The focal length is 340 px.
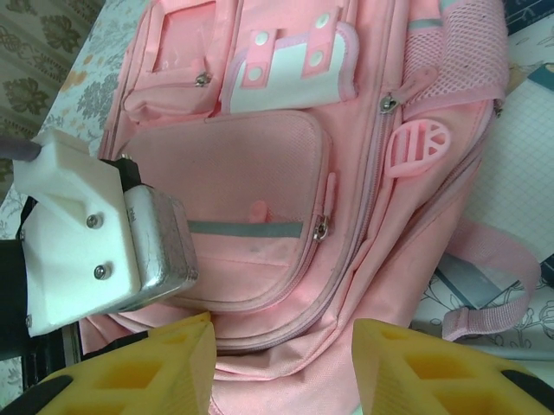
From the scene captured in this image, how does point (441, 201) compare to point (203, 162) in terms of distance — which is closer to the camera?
point (441, 201)

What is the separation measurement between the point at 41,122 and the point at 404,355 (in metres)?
0.778

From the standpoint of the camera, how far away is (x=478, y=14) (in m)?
0.211

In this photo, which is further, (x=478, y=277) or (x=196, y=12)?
(x=196, y=12)

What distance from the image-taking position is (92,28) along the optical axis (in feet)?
2.064

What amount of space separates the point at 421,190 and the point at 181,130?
0.207 m

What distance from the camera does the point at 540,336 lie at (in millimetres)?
190

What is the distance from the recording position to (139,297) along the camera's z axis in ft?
0.413

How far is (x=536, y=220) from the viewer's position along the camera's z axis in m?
0.209

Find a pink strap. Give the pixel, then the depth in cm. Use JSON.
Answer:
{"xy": [498, 251], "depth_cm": 21.4}

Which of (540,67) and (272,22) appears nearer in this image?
(540,67)

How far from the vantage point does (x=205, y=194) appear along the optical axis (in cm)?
26.3

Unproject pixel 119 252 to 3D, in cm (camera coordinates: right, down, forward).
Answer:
(-5.7, 1.6, 11.9)

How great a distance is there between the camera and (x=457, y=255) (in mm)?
223

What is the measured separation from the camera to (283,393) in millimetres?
180

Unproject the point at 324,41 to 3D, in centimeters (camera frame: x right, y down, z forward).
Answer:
(3.3, -12.4, 25.1)

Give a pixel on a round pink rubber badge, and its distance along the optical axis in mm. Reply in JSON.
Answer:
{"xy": [416, 143], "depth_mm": 194}

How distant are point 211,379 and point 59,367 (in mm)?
103

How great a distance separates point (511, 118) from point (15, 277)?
1.005 ft
